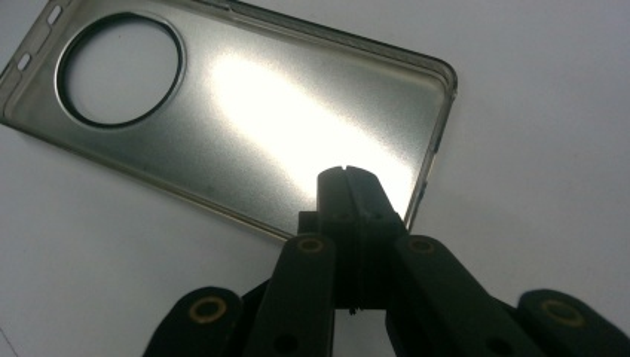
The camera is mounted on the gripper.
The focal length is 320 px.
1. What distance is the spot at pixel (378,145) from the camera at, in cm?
about 11.9 cm
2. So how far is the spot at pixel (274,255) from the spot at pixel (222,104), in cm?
about 6.3 cm
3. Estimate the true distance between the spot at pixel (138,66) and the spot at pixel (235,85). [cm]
about 4.5 cm
